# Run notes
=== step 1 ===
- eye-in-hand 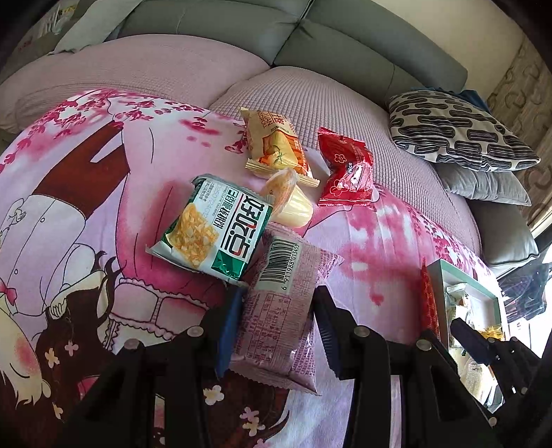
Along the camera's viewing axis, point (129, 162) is 0.144 metres out.
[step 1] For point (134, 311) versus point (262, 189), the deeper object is point (262, 189).
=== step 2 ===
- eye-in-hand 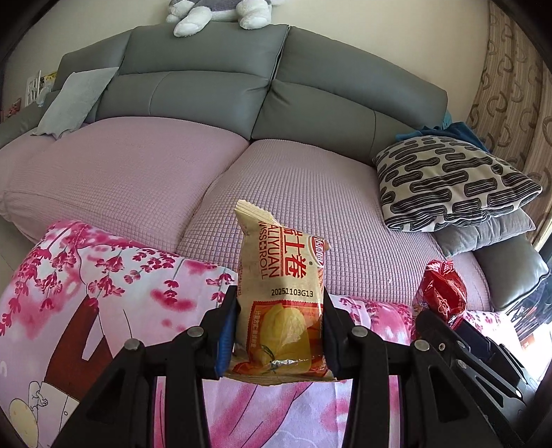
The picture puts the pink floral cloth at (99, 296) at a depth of 0.161 metres.
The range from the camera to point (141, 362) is 0.053 metres.
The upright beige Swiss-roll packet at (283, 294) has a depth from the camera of 0.088 metres.
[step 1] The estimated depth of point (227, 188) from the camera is 0.138 metres.
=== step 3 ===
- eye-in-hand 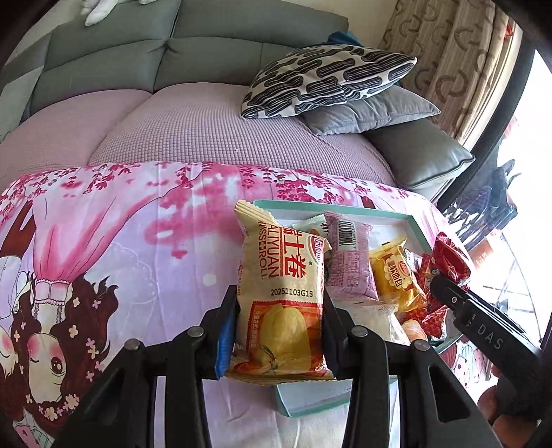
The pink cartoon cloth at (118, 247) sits 0.196 metres from the camera.
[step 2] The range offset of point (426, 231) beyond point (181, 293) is 0.168 metres.
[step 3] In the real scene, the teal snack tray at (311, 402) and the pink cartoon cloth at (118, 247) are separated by 0.258 metres, point to point.
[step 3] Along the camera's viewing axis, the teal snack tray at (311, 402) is 0.145 metres out.
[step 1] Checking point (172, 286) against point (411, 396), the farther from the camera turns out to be point (172, 286).
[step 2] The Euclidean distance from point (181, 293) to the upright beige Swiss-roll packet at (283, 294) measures 0.163 metres.
